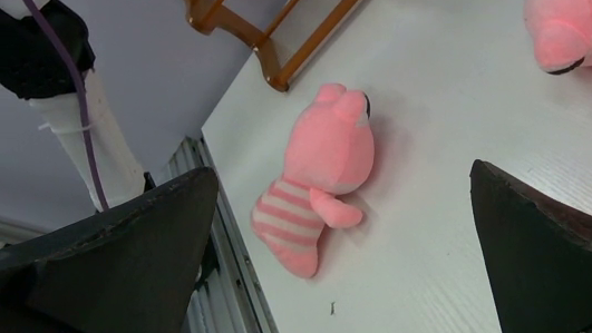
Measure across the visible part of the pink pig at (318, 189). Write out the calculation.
Actual size: about 19.0 cm
Edge pixels: (282, 264), (365, 95)
Apparent size = sqrt((365 - 282)^2 + (264 - 95)^2) = 188 px
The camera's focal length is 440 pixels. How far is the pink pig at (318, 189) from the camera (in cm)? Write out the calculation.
Distance from the camera = focal length * actual size / apparent size = 440 * 19.0 / 188 = 44.5 cm
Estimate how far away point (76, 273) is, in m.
0.075
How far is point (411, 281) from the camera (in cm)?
37.3
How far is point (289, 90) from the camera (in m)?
0.692
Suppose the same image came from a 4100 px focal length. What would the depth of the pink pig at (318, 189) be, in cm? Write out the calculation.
Distance from the camera = focal length * actual size / apparent size = 4100 * 19.0 / 188 = 414.4 cm
